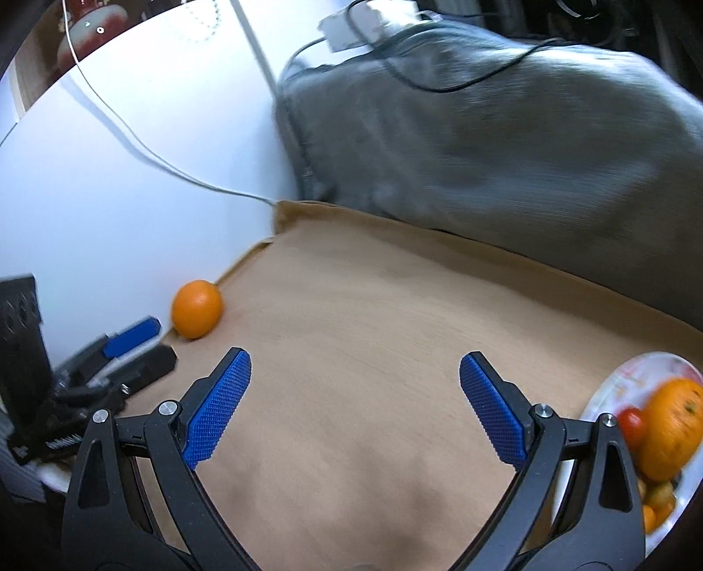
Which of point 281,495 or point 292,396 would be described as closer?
point 281,495

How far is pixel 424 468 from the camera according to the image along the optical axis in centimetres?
14.4

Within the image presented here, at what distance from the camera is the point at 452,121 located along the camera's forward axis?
0.559ft

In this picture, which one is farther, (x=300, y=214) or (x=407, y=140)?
(x=300, y=214)

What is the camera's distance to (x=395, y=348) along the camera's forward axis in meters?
0.215

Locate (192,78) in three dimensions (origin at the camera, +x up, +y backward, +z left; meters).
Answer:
(0.240, -0.215, 0.194)

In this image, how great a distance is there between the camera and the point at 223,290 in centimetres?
34.3

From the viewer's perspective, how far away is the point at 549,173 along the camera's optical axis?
141 millimetres

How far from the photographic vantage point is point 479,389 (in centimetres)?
9.0

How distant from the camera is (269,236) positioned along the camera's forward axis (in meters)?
0.387

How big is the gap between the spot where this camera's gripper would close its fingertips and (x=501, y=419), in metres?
0.076

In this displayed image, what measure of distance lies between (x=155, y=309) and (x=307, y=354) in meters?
0.228

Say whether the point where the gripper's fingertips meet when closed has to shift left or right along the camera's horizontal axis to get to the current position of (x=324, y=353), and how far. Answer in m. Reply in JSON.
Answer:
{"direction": "left", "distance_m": 0.027}

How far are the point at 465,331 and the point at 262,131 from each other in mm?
343

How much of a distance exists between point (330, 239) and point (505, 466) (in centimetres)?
30.2

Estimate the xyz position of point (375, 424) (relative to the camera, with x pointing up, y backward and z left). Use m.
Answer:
(-0.108, -0.178, -0.016)

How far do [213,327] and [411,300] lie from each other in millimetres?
238

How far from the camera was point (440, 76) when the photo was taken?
15.0cm

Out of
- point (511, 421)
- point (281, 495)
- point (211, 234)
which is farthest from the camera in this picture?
point (211, 234)

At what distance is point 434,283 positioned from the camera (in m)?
0.244

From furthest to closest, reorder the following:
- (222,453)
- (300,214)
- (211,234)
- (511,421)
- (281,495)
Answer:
1. (300,214)
2. (211,234)
3. (222,453)
4. (281,495)
5. (511,421)

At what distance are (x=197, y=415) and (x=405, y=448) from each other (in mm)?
147

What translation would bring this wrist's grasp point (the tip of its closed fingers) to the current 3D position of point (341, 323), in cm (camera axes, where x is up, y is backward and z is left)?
(-0.6, -12.0, 1.2)

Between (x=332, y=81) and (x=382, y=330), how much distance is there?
25.9 centimetres

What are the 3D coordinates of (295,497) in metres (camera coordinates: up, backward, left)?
(-0.163, -0.148, 0.043)

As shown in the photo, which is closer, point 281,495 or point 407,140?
point 281,495

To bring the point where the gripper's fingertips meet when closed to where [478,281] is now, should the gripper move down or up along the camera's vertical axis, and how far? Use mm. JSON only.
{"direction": "up", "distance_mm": 33}
